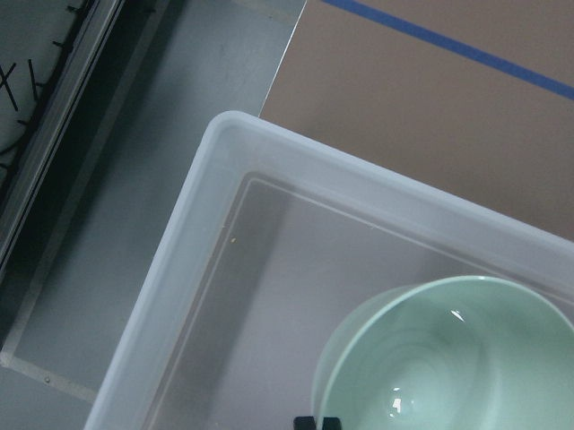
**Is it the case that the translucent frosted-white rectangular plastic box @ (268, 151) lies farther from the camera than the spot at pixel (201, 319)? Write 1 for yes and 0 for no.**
0

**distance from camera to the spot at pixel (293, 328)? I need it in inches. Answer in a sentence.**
The distance between the lens and the spot at pixel (293, 328) is 12.1 inches.

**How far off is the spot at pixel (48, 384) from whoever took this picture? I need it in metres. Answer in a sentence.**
The camera is separated from the spot at pixel (48, 384) by 1.093 metres.

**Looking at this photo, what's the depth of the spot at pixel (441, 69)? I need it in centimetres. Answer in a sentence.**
The z-distance from the camera to the spot at pixel (441, 69) is 32.6 centimetres.

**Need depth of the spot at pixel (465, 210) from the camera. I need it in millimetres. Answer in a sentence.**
Measured from the camera, the spot at pixel (465, 210) is 218 millimetres away.

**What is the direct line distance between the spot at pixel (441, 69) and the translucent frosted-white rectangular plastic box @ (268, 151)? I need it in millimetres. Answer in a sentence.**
The 3D distance between the spot at pixel (441, 69) and the translucent frosted-white rectangular plastic box @ (268, 151) comes to 166 millimetres.

